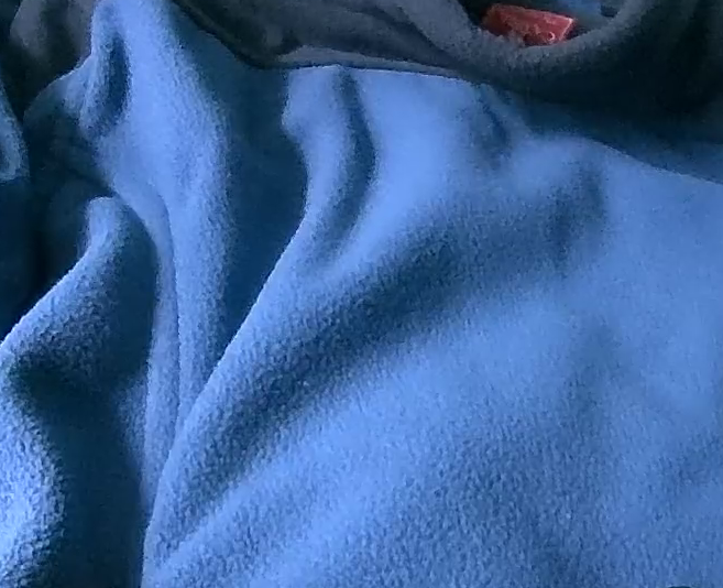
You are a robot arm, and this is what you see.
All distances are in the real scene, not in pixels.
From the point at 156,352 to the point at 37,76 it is 15.9 cm.
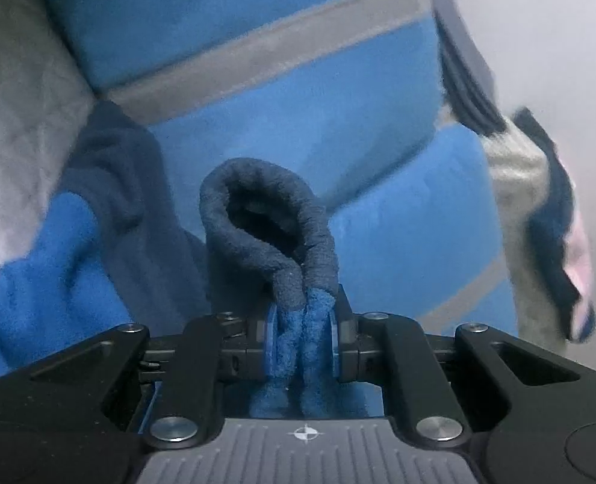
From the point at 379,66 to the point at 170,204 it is 21.9 cm.
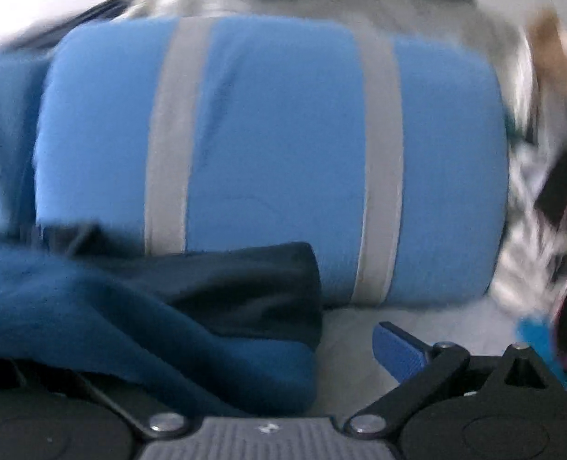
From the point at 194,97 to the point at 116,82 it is 9.4 cm.
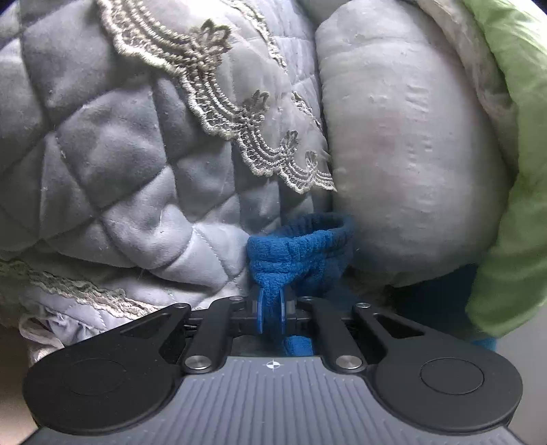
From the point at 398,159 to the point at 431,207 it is 4.5 cm.
